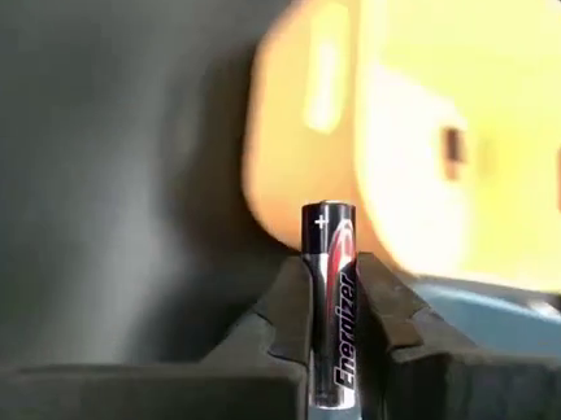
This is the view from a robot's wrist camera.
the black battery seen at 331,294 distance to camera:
3.6 inches
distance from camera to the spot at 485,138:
16.2 inches
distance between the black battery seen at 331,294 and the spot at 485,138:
15.1 inches
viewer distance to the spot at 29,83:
8.0 inches
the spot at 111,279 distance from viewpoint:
8.6 inches
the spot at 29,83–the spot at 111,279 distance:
4.2 inches
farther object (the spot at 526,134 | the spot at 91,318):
the spot at 526,134
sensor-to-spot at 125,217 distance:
8.8 inches
